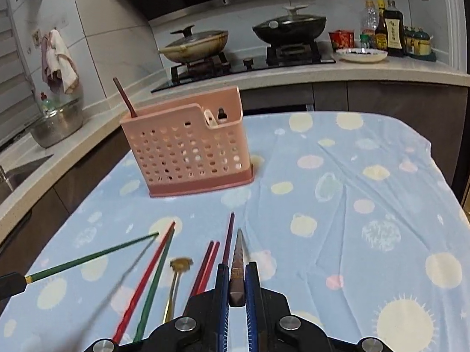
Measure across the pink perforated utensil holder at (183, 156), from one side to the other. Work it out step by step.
Actual span ~ 16.0 cm
Edges: (177, 98), (197, 193)
Span in pixels = sqrt((197 - 177)**2 + (193 - 98)**2) = 97 px
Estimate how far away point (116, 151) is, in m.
0.874
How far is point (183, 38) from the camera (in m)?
1.003
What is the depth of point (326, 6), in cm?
101.1
